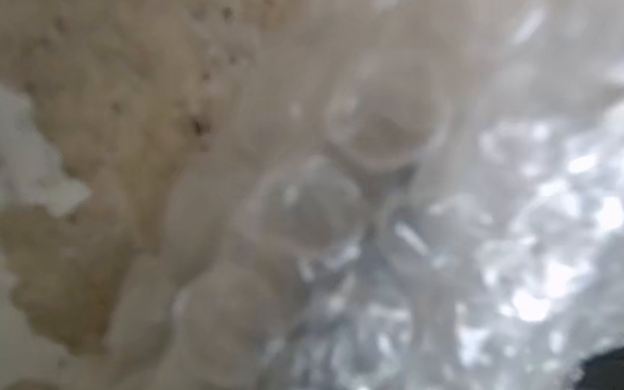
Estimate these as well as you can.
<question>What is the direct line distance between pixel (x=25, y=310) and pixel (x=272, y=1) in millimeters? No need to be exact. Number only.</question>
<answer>43</answer>
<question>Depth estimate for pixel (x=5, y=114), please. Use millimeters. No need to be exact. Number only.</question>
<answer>61</answer>
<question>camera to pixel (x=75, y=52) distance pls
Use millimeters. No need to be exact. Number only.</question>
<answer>62</answer>
